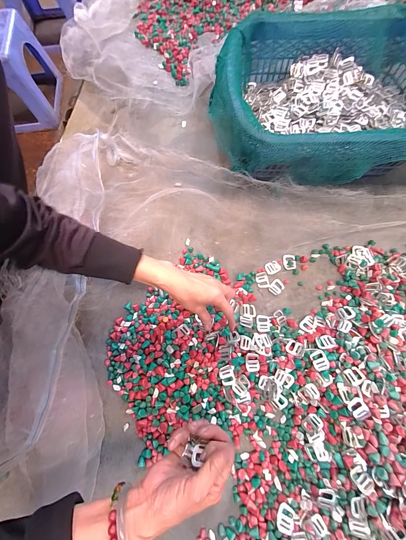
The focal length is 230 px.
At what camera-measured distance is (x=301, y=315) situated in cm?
48.1

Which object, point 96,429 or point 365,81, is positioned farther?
point 365,81

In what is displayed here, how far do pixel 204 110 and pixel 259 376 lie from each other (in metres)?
0.65

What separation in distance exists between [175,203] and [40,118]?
62.9 cm

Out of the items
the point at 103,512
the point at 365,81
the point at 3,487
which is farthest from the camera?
the point at 365,81

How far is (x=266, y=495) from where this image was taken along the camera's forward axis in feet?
1.27

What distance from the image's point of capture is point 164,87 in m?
0.66

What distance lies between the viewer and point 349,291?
48.8 cm

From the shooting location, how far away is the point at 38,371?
33.1 cm

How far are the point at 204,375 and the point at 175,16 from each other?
1.06m

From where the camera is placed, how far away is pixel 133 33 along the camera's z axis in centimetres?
72.9

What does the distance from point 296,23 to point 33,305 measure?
0.76 m

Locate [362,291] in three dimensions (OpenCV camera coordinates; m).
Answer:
(0.324, 0.044, 0.476)

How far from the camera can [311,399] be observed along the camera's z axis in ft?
1.37

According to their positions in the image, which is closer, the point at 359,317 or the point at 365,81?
the point at 359,317

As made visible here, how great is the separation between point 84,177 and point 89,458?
0.47m

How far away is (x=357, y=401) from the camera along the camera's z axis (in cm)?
38.2

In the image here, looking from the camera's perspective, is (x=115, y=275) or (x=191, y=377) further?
(x=191, y=377)

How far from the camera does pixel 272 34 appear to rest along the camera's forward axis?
20.65 inches

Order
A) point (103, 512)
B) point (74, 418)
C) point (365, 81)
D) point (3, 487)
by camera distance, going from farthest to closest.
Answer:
point (365, 81) > point (3, 487) > point (74, 418) > point (103, 512)

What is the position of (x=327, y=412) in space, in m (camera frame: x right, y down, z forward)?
(0.216, 0.248, 0.408)

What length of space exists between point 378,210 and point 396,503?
0.54 metres

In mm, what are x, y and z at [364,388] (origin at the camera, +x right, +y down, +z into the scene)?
(265, 196, 386)
